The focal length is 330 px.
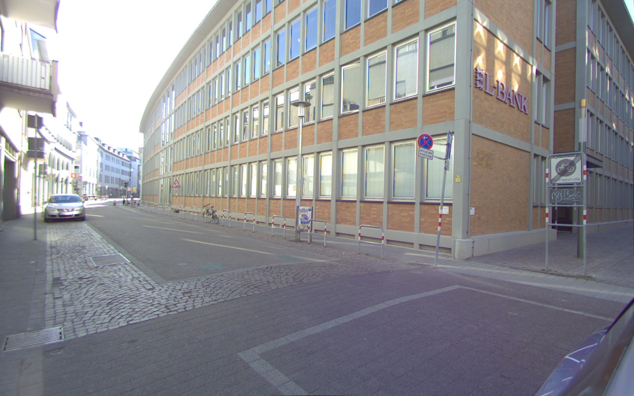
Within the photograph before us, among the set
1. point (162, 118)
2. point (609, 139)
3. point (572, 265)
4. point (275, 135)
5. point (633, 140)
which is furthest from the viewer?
point (162, 118)

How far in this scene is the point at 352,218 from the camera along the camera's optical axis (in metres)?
12.3

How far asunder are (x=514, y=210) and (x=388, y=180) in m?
4.58

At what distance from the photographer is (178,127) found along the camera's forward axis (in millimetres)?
31783

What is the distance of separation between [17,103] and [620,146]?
34.4 meters

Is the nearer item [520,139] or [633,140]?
[520,139]

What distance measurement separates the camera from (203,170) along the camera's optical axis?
25.0 m

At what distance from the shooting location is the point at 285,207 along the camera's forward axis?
15.9m

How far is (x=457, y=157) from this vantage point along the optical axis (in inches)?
361

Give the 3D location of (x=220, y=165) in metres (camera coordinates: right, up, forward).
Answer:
(-6.27, 1.90, 22.30)

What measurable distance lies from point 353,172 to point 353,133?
4.57 feet

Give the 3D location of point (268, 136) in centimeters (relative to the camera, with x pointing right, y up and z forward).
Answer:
(-228, 289, 1705)

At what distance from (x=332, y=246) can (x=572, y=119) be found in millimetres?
16299

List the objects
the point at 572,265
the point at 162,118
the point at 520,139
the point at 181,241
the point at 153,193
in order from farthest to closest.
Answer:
the point at 153,193
the point at 162,118
the point at 520,139
the point at 181,241
the point at 572,265

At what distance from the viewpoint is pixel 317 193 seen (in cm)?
1408

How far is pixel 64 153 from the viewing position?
2180 inches

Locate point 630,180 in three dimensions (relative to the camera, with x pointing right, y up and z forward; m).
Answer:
(25.27, 1.03, 26.05)

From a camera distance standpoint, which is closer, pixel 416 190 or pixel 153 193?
pixel 416 190

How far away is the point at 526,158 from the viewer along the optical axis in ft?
39.6

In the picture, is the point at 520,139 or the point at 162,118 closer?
the point at 520,139

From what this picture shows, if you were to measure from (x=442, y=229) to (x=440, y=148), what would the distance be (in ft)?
7.60

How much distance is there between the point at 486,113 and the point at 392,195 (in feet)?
12.2

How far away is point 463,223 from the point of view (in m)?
9.02
